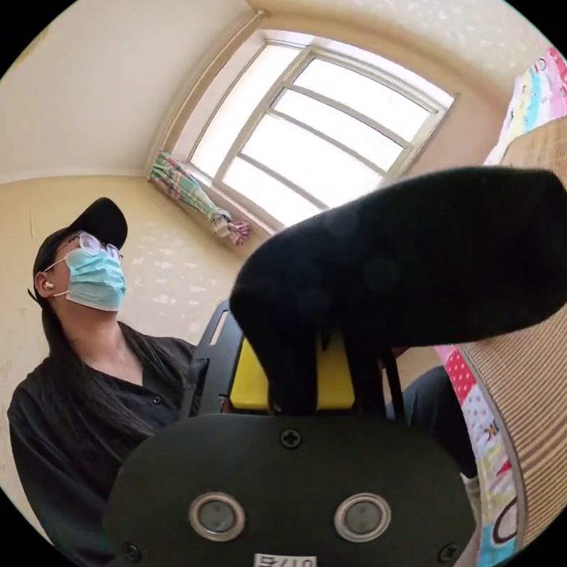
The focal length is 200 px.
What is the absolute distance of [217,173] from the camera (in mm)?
1905

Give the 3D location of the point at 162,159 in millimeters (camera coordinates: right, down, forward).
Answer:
(-1350, -1371, 1732)

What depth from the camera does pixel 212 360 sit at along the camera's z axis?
7.1 centimetres

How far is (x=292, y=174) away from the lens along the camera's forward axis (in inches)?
64.79

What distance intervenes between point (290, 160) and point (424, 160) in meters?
1.12

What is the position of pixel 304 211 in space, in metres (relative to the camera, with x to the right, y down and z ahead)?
(0.180, -0.640, 1.692)

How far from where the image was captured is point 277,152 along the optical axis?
5.385ft

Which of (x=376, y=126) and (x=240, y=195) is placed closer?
(x=376, y=126)

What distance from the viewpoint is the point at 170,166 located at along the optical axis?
169.6 centimetres

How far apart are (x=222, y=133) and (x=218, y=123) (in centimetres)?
16.0

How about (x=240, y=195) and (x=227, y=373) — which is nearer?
(x=227, y=373)

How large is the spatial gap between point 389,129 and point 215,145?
5.897ft

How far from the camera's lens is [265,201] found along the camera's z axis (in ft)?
5.93

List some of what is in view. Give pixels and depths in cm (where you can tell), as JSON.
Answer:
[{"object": "window", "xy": [326, 143]}, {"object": "tied curtain", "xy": [198, 200], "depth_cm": 163.8}]

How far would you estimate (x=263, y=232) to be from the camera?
5.587ft

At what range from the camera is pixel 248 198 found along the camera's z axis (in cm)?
181.0

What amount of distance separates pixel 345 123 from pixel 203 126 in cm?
167.0

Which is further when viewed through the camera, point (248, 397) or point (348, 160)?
point (348, 160)
